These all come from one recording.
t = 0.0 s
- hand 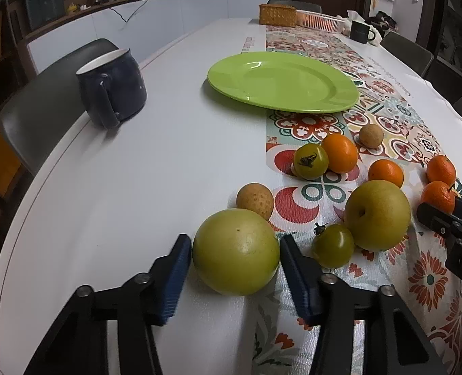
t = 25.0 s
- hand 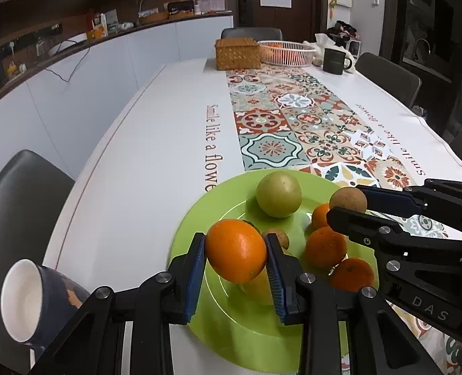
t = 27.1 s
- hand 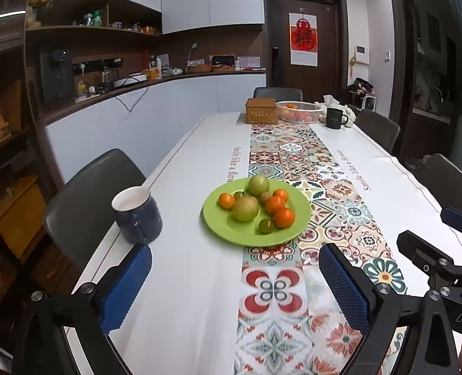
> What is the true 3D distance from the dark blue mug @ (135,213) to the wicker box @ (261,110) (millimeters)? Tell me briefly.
Just about 816 mm.
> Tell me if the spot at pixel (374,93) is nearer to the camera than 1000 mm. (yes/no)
no
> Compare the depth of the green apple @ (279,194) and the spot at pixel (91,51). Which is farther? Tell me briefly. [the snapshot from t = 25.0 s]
That's the spot at pixel (91,51).
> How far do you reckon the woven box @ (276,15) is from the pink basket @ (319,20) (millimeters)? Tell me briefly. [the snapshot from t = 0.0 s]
Straight line: 197 mm.
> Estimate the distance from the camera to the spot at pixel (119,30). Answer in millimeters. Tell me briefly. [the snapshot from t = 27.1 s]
Its depth is about 1114 mm.
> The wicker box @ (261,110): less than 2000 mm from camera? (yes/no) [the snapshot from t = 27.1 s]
yes
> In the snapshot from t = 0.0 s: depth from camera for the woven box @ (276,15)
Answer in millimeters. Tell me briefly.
636 mm, roughly.
